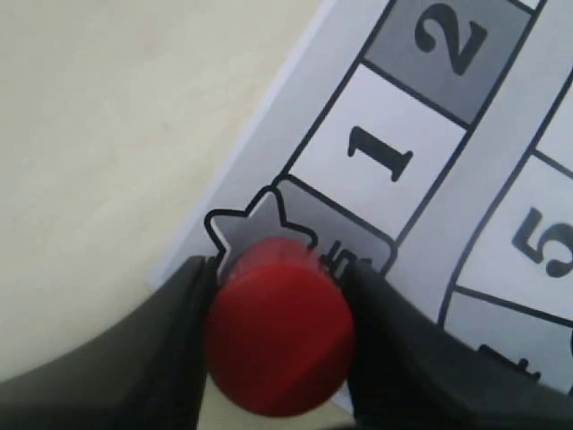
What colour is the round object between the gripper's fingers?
Red
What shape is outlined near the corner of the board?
Part of a star
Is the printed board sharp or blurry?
Sharp
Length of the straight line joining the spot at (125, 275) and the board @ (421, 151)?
about 10.9 cm
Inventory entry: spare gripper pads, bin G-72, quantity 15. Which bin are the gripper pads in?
G-72
